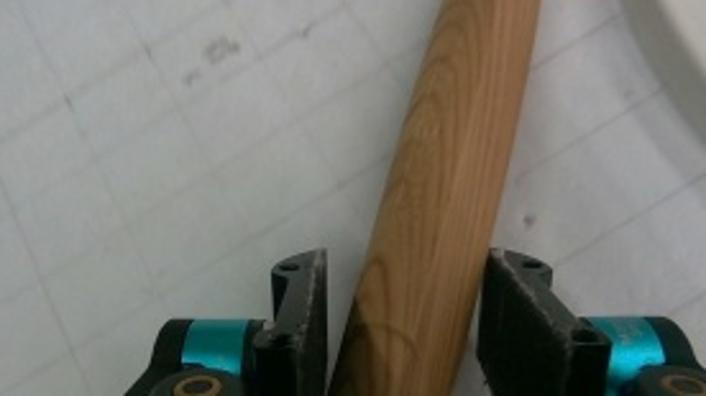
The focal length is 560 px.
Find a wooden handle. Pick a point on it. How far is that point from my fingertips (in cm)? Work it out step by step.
Where the fingertips would meet: at (392, 307), depth ≈ 11.2 cm
Wooden handle: at (405, 333), depth ≈ 8.1 cm
Forward = object depth - fingertip depth = 8.1 - 11.2 = -3.1 cm
Right of the fingertips ≈ -0.1 cm
Down from the fingertips ≈ 0.2 cm
Total distance = √(forward² + right² + down²) = √((-3.1)² + (-0.1)² + 0.2²) = 3.1 cm
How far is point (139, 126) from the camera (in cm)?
13.4
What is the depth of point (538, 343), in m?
0.07
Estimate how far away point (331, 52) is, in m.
0.13
